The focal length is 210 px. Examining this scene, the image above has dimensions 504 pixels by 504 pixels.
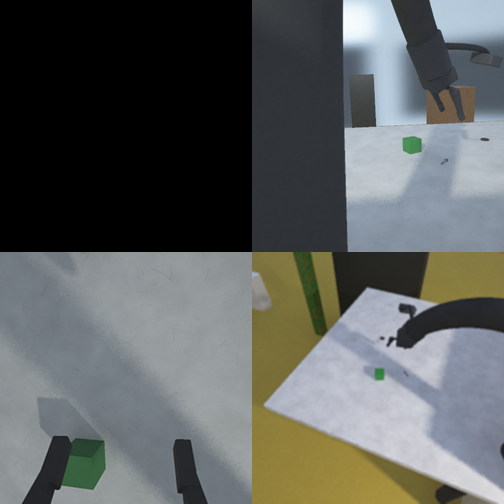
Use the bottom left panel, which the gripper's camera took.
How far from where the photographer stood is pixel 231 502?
8.63 inches

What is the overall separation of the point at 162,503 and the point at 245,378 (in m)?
0.167

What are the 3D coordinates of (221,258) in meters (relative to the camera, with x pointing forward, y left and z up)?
(0.181, -0.084, 0.105)

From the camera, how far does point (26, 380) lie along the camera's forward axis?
0.257 m

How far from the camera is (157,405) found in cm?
22.1

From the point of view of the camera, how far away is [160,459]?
0.759 ft

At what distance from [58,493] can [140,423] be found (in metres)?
0.150

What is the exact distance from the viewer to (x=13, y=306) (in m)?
0.243

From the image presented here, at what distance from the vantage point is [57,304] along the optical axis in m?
0.229

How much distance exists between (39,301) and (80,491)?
0.230 metres

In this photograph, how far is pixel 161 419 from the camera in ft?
0.730

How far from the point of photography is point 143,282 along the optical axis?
0.663ft

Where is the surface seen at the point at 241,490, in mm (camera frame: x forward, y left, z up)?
(214, -121, -117)

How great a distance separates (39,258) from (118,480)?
0.853ft

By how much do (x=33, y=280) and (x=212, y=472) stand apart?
279mm

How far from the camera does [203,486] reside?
0.735 feet

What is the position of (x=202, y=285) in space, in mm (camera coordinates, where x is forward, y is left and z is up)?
(189, -70, 85)
